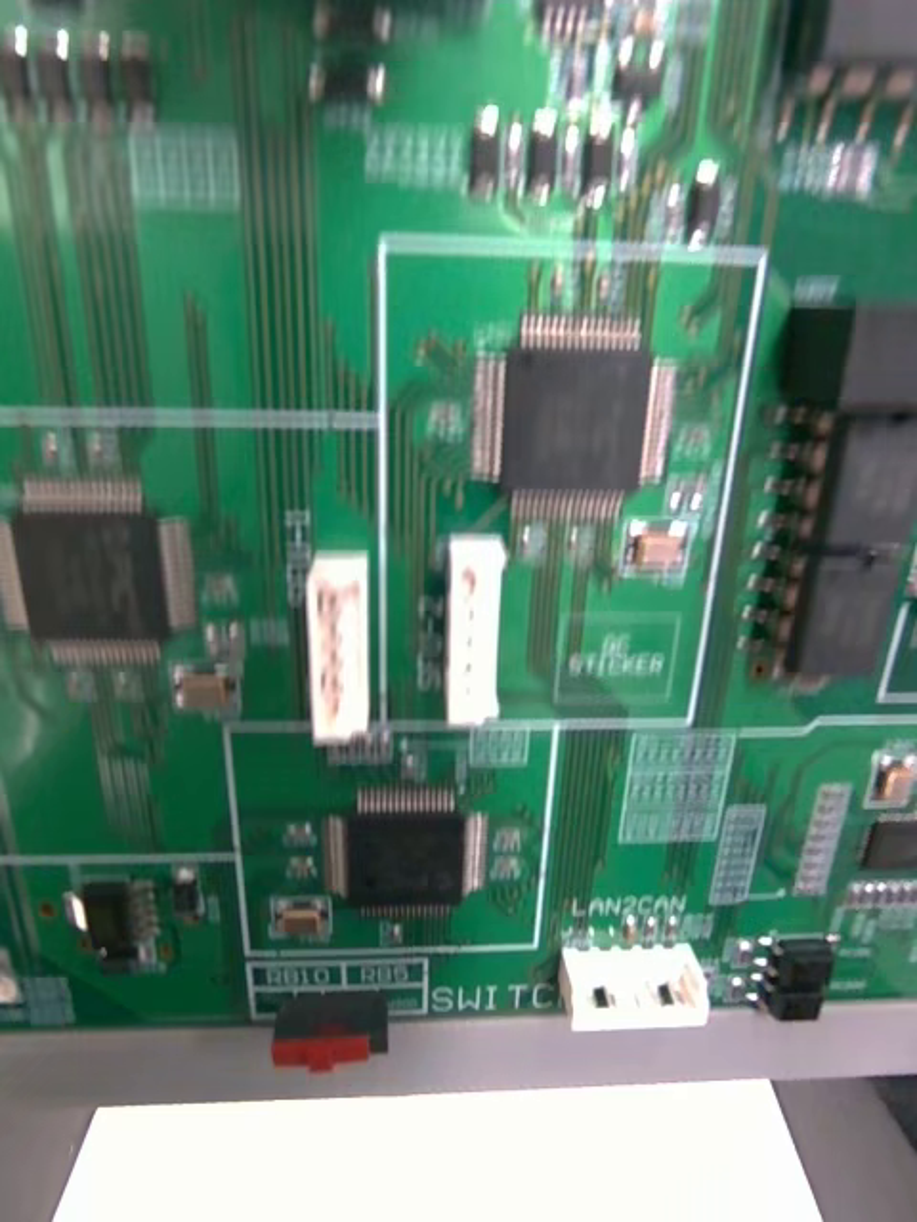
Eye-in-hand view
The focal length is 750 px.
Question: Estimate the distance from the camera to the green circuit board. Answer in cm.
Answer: about 5.2 cm

